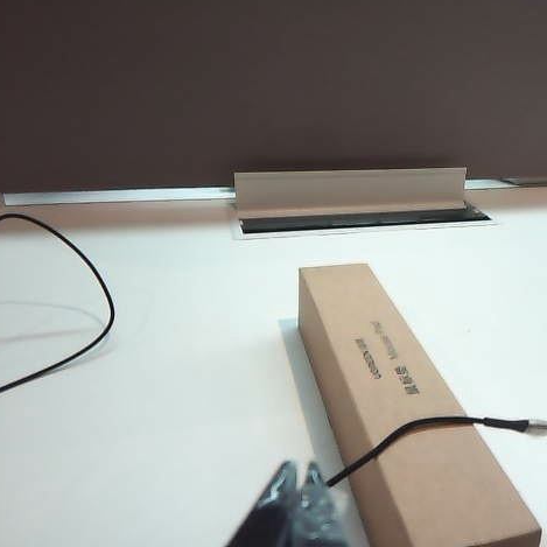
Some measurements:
Q: Is the cardboard box at (x=436, y=491) within a radius of 40 centimeters around the gripper fingertips? Format: JSON
A: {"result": true}
